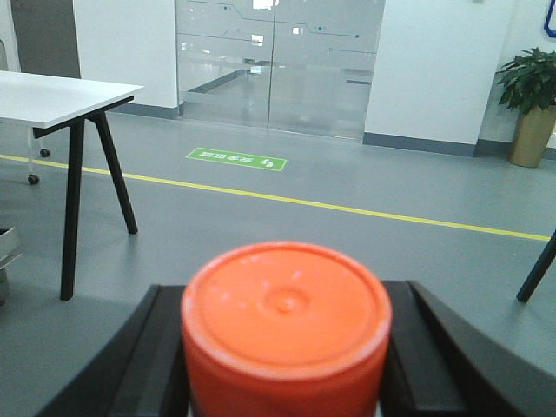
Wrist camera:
Q1. From the camera's point of view, is point 102,212 or the orange capacitor at 287,303 farther away?
A1. Point 102,212

Q2. Find the distance between the open floor at 347,234 and the camera.
A2. About 7.6 feet

Q3. Tell me if point 468,287 is beyond 9 feet from the camera. (yes/no)
A3. No

